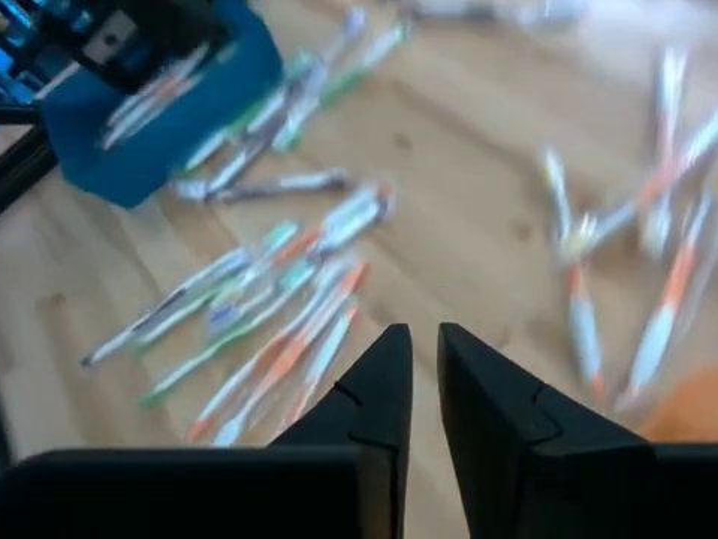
[request] Which of these is closer to the viewer: the surface at (35, 312) or the surface at (160, 472)?
1. the surface at (35, 312) 2. the surface at (160, 472)
[reply] 2
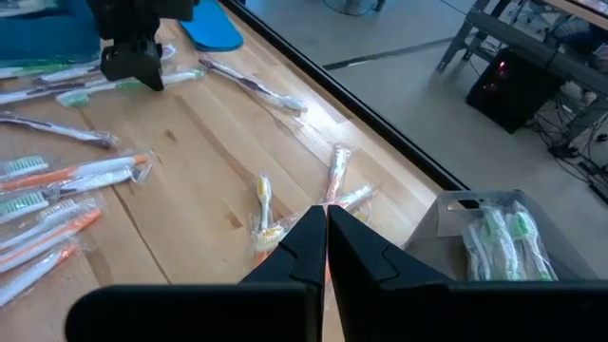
[request] Which of these is closer to the viewer: the surface at (573, 156) or the surface at (74, 217)?
1. the surface at (74, 217) 2. the surface at (573, 156)
[reply] 1
